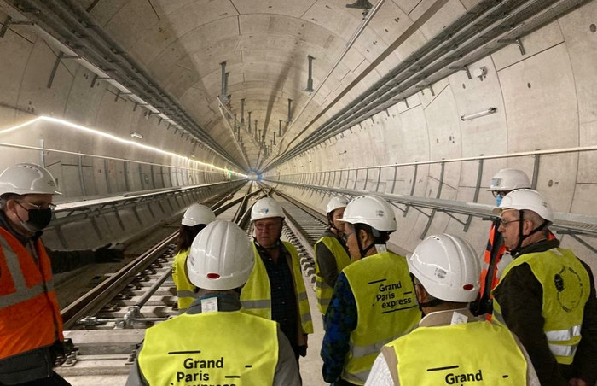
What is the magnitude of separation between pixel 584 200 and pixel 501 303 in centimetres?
368

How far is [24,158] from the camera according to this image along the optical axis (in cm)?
675

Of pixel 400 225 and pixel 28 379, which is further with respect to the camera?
pixel 400 225

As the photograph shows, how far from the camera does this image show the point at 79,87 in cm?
843

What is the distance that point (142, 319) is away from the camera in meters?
5.11

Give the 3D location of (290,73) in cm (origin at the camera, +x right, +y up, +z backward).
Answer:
(-30, 440, -1466)

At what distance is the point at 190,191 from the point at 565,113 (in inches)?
800

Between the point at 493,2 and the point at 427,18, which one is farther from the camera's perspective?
the point at 427,18

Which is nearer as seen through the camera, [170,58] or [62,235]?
[62,235]

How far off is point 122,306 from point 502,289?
5378 mm

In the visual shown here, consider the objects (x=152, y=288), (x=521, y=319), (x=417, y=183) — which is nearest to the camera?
(x=521, y=319)

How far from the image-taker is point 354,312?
230cm

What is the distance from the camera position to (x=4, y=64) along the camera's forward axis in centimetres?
602

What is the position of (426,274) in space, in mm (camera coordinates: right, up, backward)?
(583, -370, -1802)

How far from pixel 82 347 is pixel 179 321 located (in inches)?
139

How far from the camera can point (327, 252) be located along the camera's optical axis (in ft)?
11.8

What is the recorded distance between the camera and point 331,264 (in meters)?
3.55

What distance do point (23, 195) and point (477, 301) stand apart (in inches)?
144

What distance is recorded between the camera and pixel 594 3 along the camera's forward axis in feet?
15.3

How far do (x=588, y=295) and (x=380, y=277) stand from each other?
1.32 meters

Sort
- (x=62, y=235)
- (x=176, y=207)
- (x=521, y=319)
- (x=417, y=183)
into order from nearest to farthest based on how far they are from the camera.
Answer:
(x=521, y=319), (x=62, y=235), (x=417, y=183), (x=176, y=207)

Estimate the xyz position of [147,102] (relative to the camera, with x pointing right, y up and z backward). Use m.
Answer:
(-4.16, 2.51, -10.98)

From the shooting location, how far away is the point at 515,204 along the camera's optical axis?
2.88 meters
